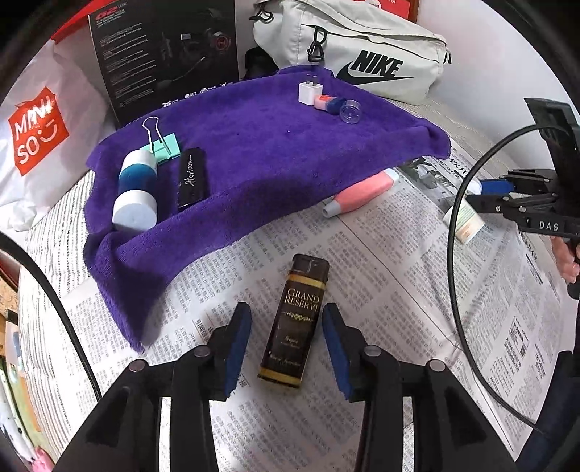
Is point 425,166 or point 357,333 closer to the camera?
point 357,333

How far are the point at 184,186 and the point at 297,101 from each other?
21.4 cm

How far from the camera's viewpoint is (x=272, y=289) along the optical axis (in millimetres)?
134

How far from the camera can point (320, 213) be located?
16.3 cm

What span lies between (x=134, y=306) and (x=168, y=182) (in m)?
0.119

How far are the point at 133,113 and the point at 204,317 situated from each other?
322 mm

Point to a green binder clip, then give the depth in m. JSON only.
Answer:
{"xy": [163, 145], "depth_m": 0.184}

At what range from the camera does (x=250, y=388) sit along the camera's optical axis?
10.3 cm

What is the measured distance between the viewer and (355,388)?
0.062 metres

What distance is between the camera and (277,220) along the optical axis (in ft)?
0.520

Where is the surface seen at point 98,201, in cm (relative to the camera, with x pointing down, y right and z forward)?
(-4.1, -14.9, 12.6)

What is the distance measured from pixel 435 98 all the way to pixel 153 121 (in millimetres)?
636

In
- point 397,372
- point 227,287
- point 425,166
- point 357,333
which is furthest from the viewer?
point 425,166

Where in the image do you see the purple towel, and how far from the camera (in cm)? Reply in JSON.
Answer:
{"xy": [261, 145], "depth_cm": 19.8}

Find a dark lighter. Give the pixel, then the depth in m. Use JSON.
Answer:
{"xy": [295, 320], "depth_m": 0.115}

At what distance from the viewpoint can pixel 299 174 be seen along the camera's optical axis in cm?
13.7

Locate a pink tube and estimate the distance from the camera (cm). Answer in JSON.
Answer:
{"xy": [363, 194], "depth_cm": 15.8}

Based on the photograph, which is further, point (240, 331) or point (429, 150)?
point (429, 150)

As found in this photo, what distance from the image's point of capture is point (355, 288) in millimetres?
134

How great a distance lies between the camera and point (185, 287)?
0.132 meters

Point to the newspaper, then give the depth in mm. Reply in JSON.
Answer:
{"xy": [381, 291], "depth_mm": 132}

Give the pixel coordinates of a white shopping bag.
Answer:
(36,138)

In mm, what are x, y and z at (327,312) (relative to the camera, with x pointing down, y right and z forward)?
(30, 20, 108)
